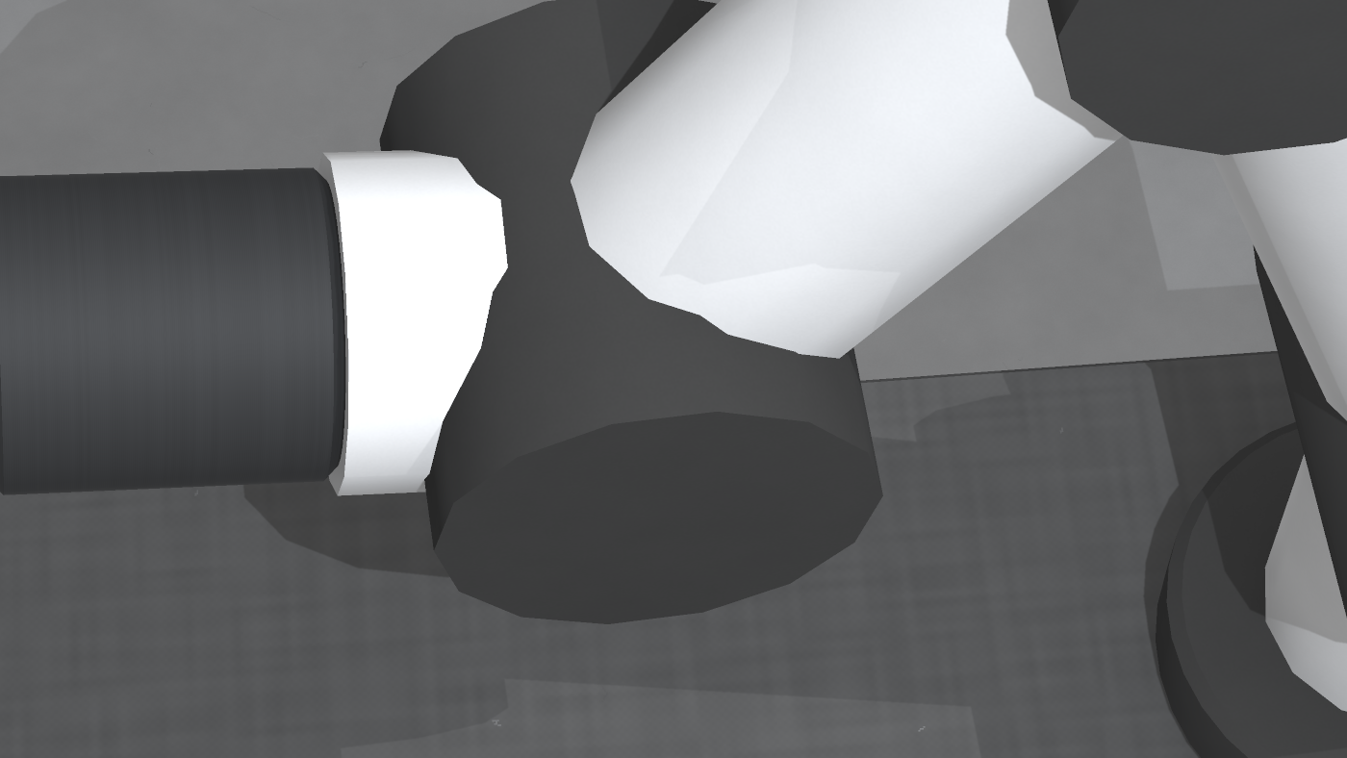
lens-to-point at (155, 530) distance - 1.171 m
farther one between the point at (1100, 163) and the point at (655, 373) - The point at (1100, 163)
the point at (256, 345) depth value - 0.838 m
